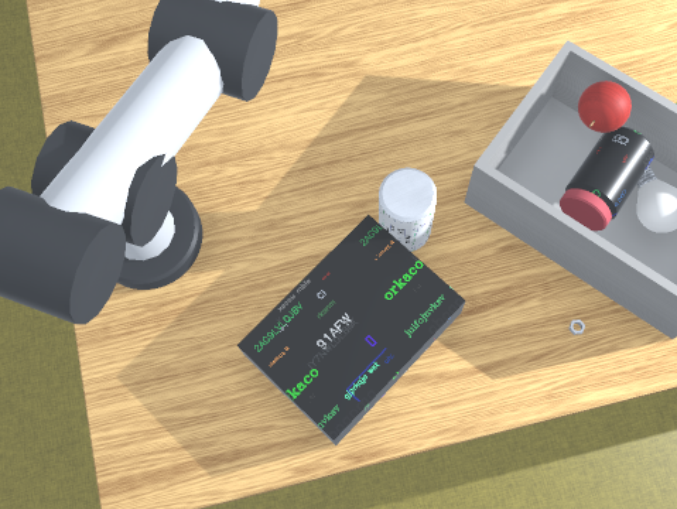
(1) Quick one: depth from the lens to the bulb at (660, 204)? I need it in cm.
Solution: I'd say 103.7 cm.
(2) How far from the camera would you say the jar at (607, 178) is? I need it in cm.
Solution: It's 99.8 cm away.
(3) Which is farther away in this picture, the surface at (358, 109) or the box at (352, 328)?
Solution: The farther one is the surface at (358, 109).
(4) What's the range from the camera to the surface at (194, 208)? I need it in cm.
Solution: It's roughly 109.0 cm from the lens.
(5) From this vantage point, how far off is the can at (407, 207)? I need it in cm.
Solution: About 98.3 cm.
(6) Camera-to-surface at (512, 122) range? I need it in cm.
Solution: Somewhere near 101.1 cm.
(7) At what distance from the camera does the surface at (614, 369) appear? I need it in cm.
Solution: I'd say 104.0 cm.
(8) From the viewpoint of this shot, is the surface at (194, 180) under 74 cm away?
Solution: no
